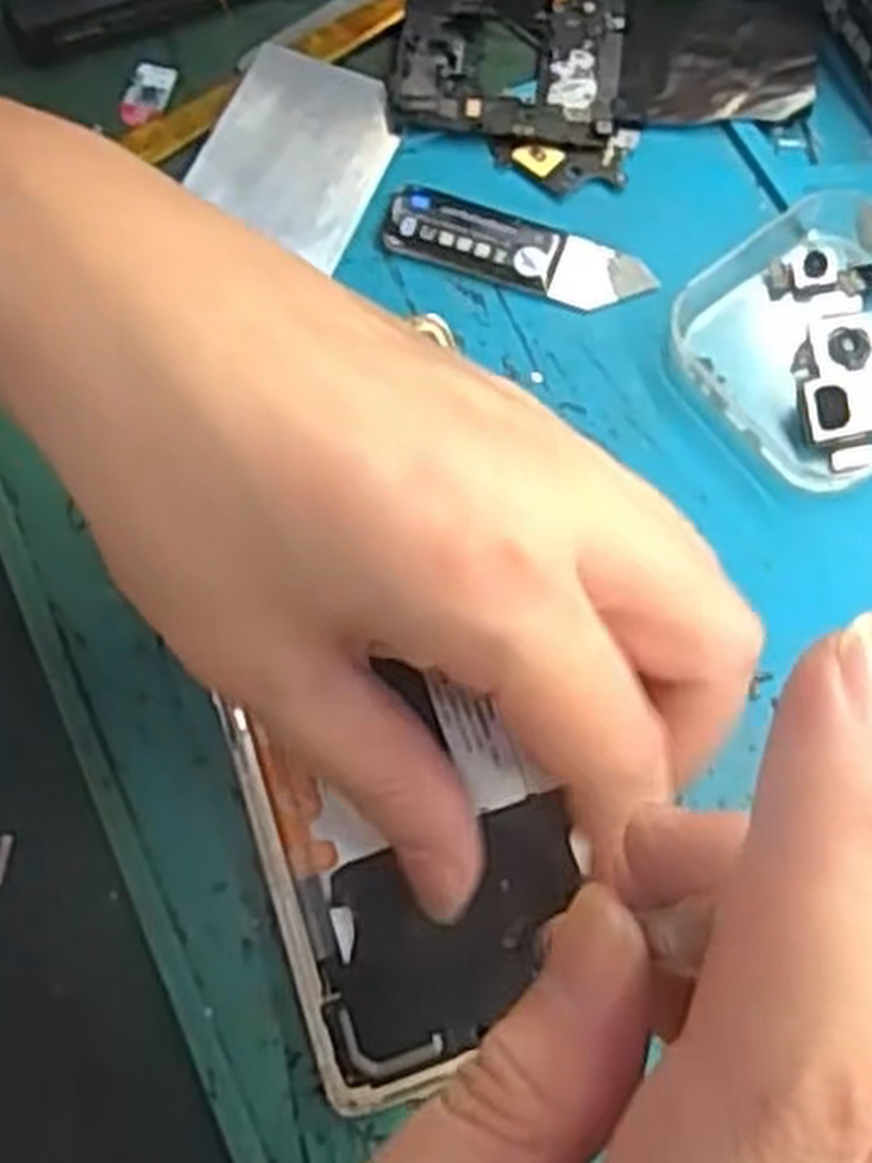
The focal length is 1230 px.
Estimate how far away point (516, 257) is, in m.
0.305
